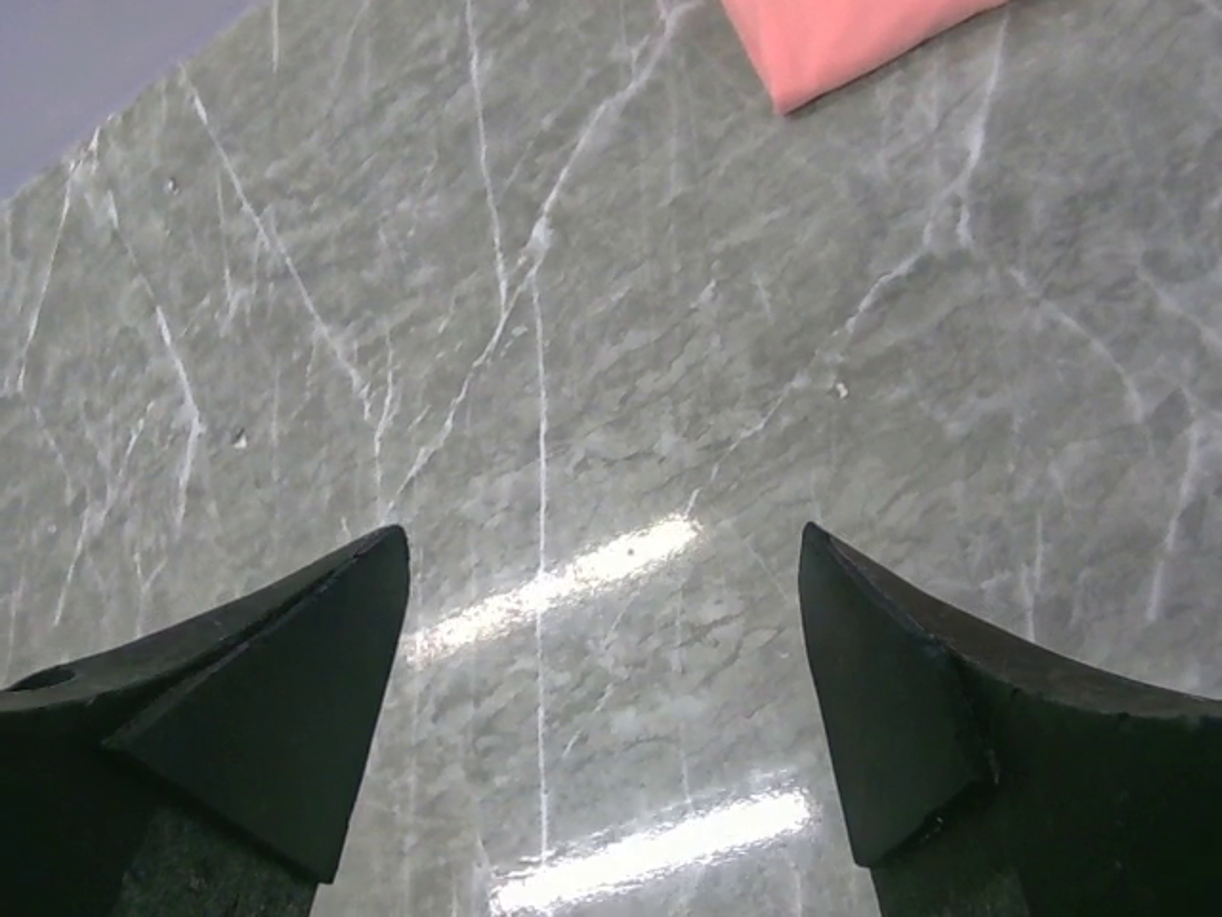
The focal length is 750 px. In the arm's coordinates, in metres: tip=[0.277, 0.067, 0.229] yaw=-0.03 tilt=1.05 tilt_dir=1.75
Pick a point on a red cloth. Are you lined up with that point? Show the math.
Red cloth: pixel (808, 46)
Where the gripper would land if lowered straight down: (783, 553)
Offset right in the picture: about 0.024 m
Offset up in the picture: about 0.238 m
Picture right, in the arm's axes = (cos(yaw), sin(yaw)) = (cos(-0.03), sin(-0.03)) = (1.000, -0.030)
Picture up, in the arm's axes = (-sin(yaw), cos(yaw)) = (0.030, 1.000)
Move = offset right * picture right + offset up * picture up = 0.024 * (1.000, -0.030) + 0.238 * (0.030, 1.000) = (0.031, 0.237) m
Goal = tip + move = (0.277, 0.067) + (0.031, 0.237) = (0.308, 0.304) m
Distance to move = sqrt(0.031^2 + 0.237^2) = 0.239 m
Lined up (within 0.02 m)? 0.239 >= 0.02, so no
